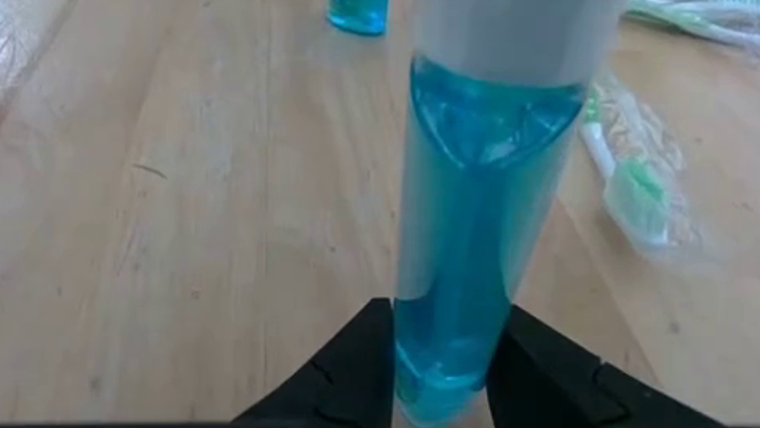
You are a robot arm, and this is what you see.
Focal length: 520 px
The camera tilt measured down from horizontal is 45°.
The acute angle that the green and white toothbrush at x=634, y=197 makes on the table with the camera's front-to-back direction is 3°.
